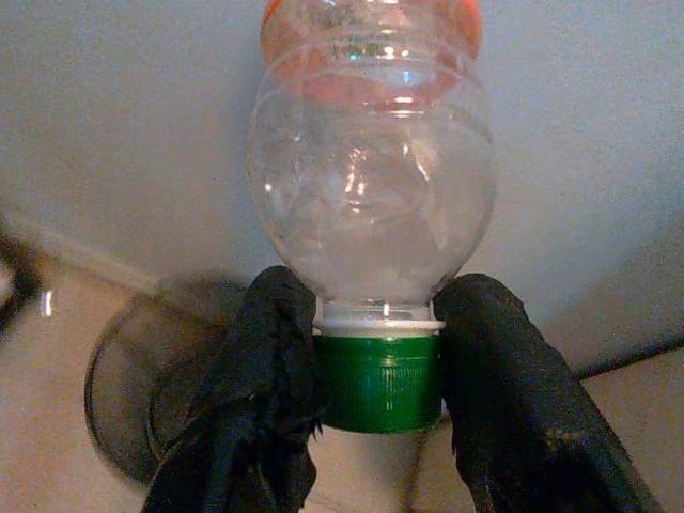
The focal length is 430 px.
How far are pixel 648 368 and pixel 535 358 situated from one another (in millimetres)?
346

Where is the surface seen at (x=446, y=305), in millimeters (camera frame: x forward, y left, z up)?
(87, -21, -11)

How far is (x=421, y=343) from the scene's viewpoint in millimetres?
80

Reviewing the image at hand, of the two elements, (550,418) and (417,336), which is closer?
(550,418)

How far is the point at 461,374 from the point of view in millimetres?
77

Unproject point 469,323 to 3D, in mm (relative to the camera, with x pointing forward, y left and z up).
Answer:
(77, -23, -13)

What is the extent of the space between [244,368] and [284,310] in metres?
0.017

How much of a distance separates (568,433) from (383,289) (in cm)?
3.8

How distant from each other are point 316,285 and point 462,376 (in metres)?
0.032

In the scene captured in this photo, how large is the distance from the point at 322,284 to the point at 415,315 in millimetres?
19

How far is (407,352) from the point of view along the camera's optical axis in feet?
0.257

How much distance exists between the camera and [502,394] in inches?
2.50

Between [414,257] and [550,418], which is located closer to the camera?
[550,418]

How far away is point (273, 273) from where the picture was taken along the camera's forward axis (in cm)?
9.2

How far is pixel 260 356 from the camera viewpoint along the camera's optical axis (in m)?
0.065

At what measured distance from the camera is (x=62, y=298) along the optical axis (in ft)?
2.441

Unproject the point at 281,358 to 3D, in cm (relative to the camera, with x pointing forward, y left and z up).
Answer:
(6.8, 0.9, -1.7)

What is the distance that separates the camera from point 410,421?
0.254ft

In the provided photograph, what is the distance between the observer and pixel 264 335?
70 mm

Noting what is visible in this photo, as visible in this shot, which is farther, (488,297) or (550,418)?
(488,297)

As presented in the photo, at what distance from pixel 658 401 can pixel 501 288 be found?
12.56 inches
